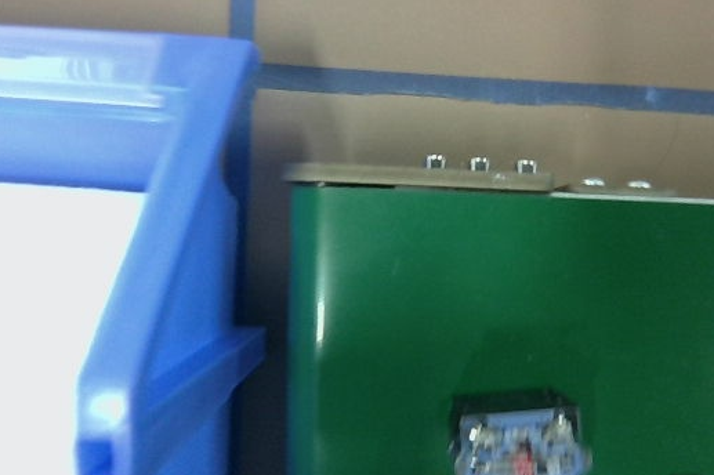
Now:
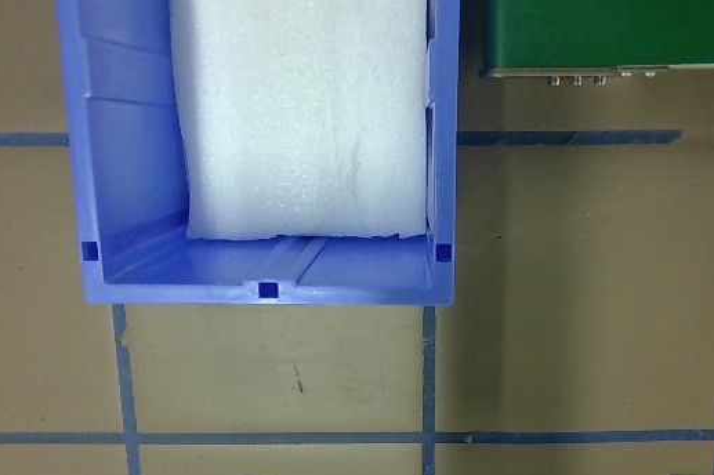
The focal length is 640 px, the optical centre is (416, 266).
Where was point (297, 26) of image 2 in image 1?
out of view
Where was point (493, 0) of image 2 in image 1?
out of view
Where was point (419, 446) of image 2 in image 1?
out of view
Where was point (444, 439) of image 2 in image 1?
out of view
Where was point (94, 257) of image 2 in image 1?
out of view
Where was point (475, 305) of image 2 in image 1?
out of view
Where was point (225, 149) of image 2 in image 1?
out of view
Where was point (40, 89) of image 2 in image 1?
out of view
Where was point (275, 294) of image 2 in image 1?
out of view
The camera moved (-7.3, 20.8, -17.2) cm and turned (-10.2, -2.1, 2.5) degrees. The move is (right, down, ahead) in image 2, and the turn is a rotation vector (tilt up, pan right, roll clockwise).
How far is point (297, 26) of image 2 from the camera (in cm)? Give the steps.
Match in image 1: out of view, so can't triangulate
Depth by eye ≈ 42.0 cm
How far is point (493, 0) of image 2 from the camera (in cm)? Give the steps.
Match in image 1: out of view, so can't triangulate
Depth by eye ≈ 38.0 cm
